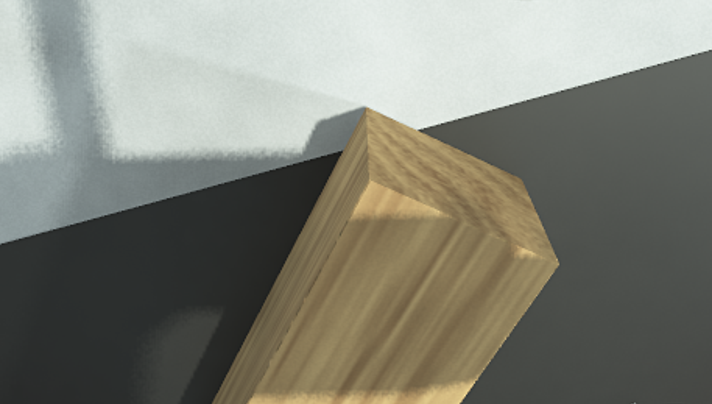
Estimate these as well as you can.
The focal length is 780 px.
the block at (x=360, y=351) z-depth (centimeters) = 21
the surface at (x=393, y=306) depth estimate (centimeters) = 20
the surface at (x=435, y=75)–the block at (x=360, y=351) distance (centimeters) = 8
